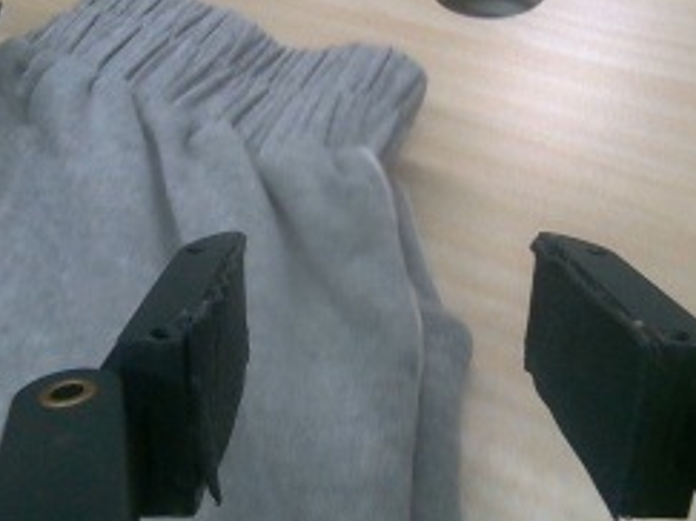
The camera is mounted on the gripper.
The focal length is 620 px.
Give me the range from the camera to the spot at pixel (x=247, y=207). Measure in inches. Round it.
Around 7 inches.

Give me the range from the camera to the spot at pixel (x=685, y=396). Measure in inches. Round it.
Around 3 inches.

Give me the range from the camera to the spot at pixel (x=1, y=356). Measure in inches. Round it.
Around 7 inches.

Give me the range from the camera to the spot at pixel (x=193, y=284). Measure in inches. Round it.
Around 3 inches.

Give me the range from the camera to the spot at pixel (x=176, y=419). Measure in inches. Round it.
Around 3 inches.

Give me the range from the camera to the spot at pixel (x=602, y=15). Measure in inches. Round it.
Around 10 inches.

